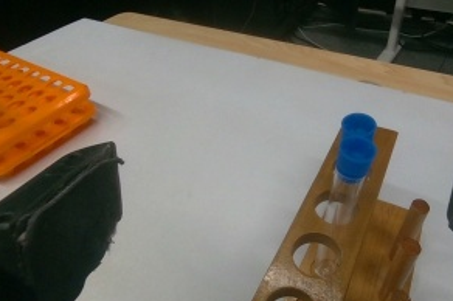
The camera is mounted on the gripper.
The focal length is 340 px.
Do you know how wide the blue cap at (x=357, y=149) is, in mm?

14 mm.

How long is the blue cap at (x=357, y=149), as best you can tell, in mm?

21 mm.

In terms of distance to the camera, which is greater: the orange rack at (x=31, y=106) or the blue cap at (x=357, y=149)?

The orange rack.

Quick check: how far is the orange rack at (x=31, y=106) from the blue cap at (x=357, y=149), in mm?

330 mm.

